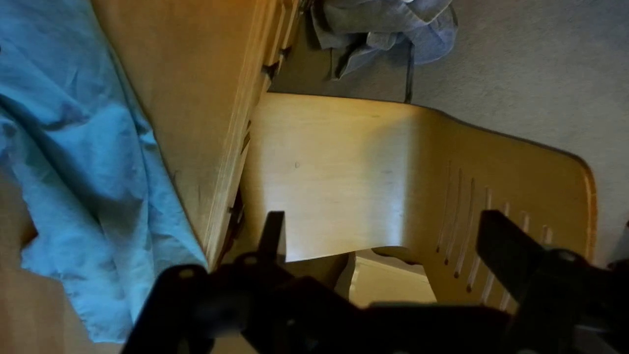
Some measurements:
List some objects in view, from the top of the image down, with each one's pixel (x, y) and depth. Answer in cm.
- gray cloth: [370, 28], 91.3 cm
- wooden chair: [346, 175], 80.6 cm
- blue cloth: [108, 217], 41.6 cm

